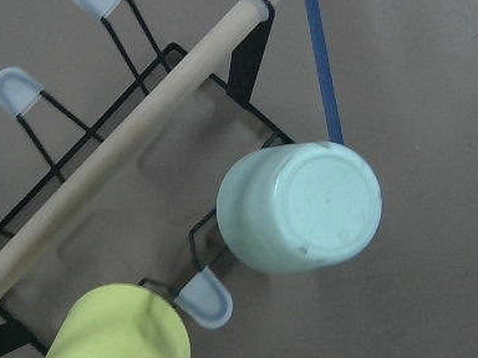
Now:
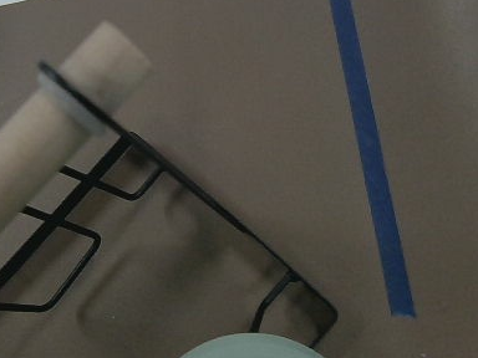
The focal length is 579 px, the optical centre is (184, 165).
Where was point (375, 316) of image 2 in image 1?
hidden
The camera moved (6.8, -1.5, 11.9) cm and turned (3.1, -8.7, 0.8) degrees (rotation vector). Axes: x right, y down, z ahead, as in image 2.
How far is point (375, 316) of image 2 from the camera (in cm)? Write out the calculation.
Same point in image 1: hidden, so can't triangulate
Depth by eye ≈ 25.5 cm
